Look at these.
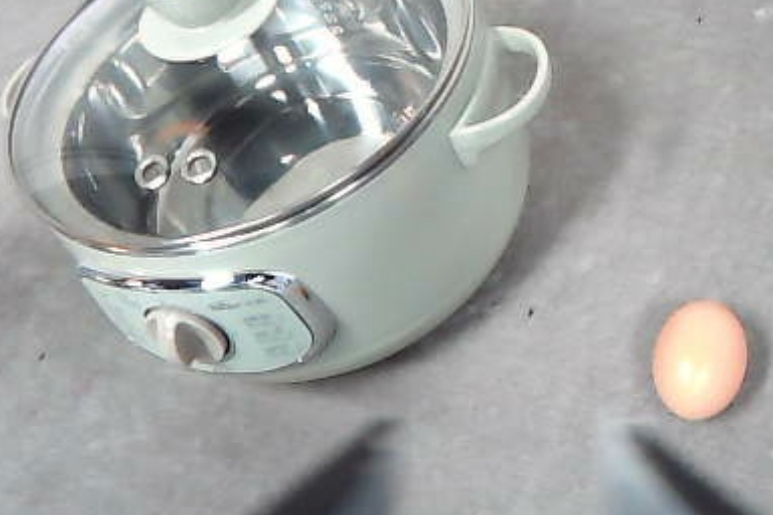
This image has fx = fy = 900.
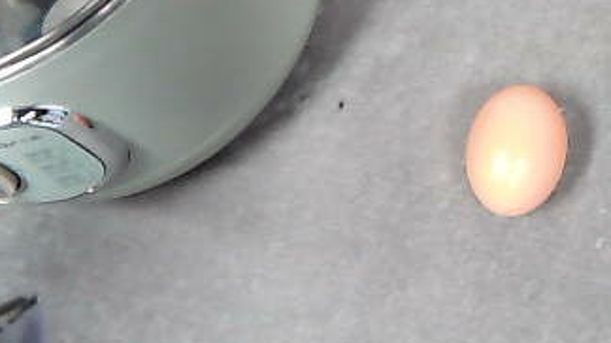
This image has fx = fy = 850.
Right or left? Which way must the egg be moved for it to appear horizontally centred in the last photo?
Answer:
left
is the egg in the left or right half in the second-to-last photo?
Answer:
right
